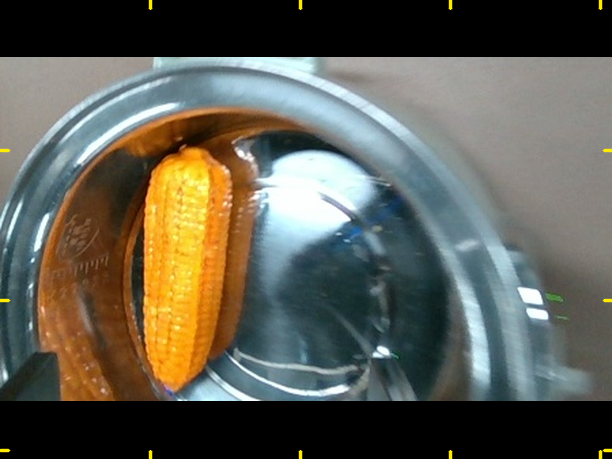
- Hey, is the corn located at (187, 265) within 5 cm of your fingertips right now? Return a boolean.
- False
